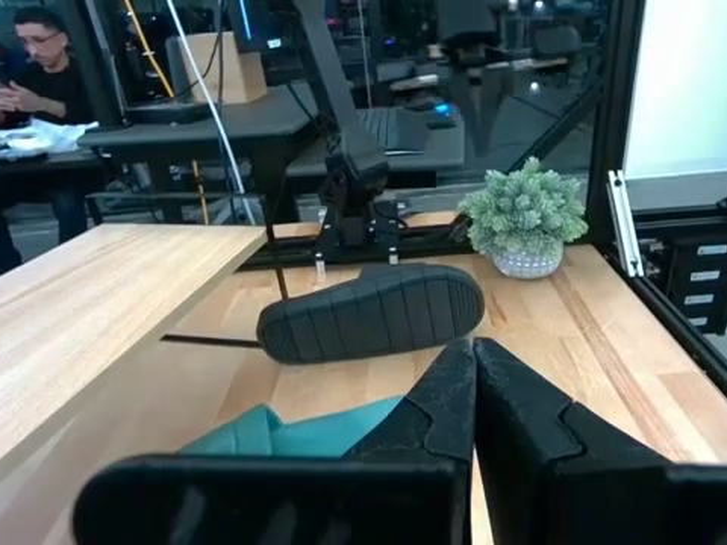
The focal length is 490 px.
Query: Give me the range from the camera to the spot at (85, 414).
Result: about 51.5 cm
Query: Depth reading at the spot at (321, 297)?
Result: about 49.7 cm
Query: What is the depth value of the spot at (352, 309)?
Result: about 49.8 cm
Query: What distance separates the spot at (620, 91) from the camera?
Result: about 62.4 cm
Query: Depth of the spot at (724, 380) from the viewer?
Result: about 43.1 cm
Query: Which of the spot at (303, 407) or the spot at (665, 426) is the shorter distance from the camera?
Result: the spot at (665, 426)
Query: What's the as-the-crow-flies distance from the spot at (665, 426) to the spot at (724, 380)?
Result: about 9.6 cm
